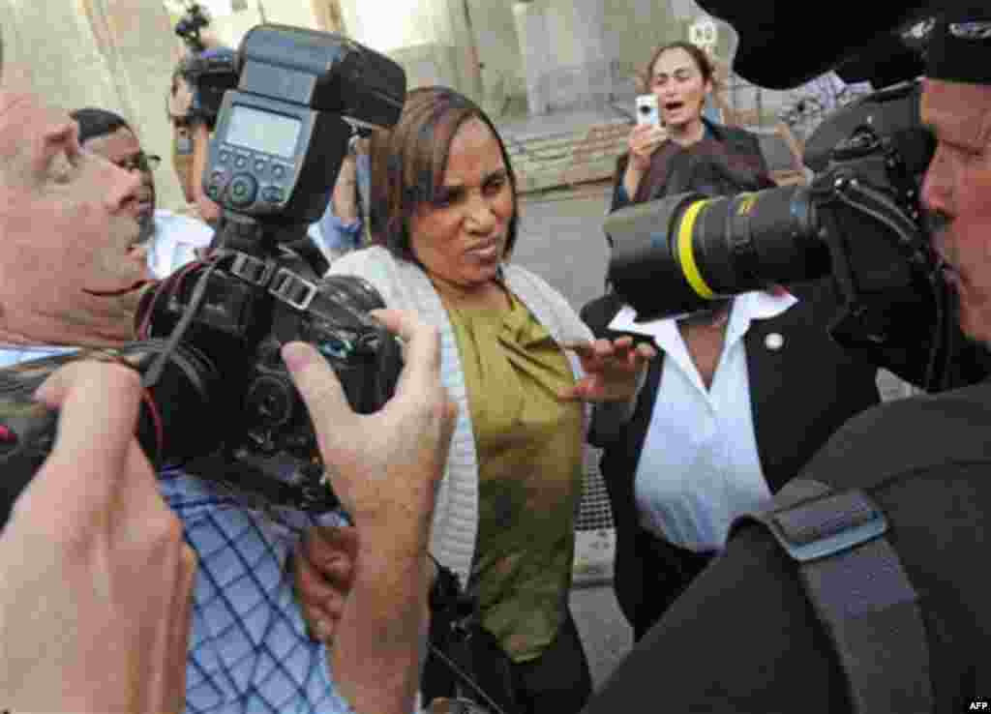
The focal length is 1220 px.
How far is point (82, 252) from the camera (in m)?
1.12
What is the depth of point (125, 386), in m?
0.90
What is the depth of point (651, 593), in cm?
182.2
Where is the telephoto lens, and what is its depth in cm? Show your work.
Position in the image: (711, 248)
Edge pixels: (611, 263), (817, 232)
Size in the image = sqrt((817 - 611)^2 + (263 - 232)^2) = 208 px
Real size ≈ 21.2 cm
Depth = focal length * real size / size in the image = 1220 * 21.2 / 208 = 124.3 cm
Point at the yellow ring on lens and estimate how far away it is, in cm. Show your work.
Position in the image: (690, 252)
Edge pixels: (688, 207), (700, 296)
Size in the image = sqrt((700 - 688)^2 + (296 - 207)^2) = 90 px
Real size ≈ 9.2 cm
Depth = focal length * real size / size in the image = 1220 * 9.2 / 90 = 124.7 cm
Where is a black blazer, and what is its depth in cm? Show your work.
Position in the image: (778, 408)
Edge pixels: (612, 503), (834, 342)
Size in the image = sqrt((834 - 612)^2 + (503 - 342)^2) = 274 px
Real size ≈ 38.2 cm
Depth = focal length * real size / size in the image = 1220 * 38.2 / 274 = 170.1 cm
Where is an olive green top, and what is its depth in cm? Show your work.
Position in the image: (522, 473)
Edge pixels: (512, 298), (533, 658)
Size in the image = sqrt((533 - 512)^2 + (658 - 298)^2) = 361 px
Real size ≈ 47.6 cm
Depth = focal length * real size / size in the image = 1220 * 47.6 / 361 = 160.9 cm
